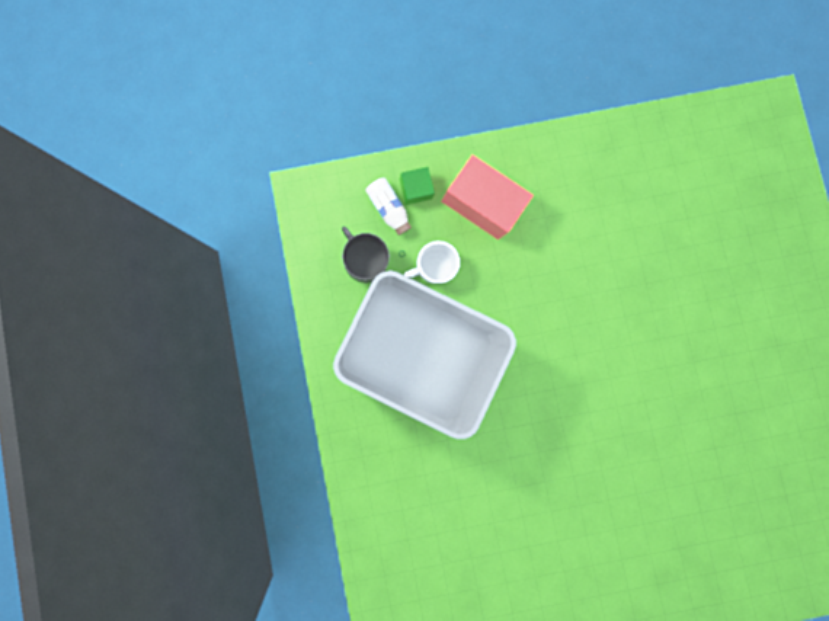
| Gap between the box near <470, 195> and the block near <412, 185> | 0.7 inches |
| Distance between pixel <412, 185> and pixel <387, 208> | 2.5 inches |
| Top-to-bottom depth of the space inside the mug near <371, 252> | 3.2 inches |
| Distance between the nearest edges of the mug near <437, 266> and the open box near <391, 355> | 0.6 inches |
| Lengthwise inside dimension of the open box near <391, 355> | 9.4 inches |
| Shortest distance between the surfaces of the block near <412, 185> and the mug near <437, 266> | 3.5 inches |
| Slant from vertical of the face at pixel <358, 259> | 90° |
